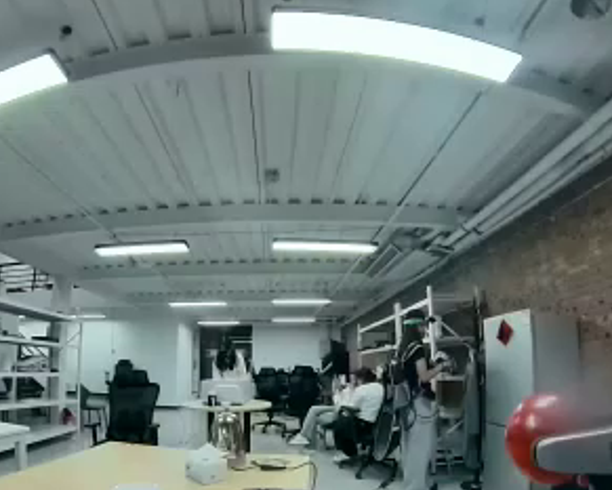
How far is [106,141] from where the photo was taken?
2209 mm

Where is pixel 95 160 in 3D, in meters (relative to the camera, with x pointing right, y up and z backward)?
(-1.716, 0.803, -2.384)

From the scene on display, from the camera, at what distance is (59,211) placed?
2.95 metres

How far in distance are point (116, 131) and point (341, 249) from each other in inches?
96.82

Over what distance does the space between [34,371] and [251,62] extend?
400.5 centimetres

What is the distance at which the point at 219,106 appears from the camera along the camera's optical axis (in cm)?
211.6

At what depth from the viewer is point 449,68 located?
1680mm

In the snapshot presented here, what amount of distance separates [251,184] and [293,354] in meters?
3.35

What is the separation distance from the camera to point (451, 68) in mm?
1678

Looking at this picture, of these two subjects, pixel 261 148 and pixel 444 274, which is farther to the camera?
pixel 444 274

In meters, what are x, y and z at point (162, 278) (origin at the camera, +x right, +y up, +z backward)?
(-2.270, -0.463, -4.731)

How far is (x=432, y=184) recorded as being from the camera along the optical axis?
3133 millimetres

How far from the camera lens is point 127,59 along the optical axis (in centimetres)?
151.4

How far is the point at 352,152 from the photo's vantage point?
106.09 inches

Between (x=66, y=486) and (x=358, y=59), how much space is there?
7.230 feet

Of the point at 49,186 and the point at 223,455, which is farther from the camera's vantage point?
the point at 49,186

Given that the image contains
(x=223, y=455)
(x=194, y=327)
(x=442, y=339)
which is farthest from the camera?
(x=194, y=327)

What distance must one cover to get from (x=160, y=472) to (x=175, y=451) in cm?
29.4

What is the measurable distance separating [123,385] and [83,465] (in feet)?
6.28

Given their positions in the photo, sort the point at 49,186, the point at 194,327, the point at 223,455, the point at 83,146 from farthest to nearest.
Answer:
the point at 194,327
the point at 49,186
the point at 83,146
the point at 223,455

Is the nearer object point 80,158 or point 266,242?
point 80,158

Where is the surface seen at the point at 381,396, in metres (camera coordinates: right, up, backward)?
(0.809, -1.481, -2.932)

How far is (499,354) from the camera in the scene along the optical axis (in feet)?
7.25
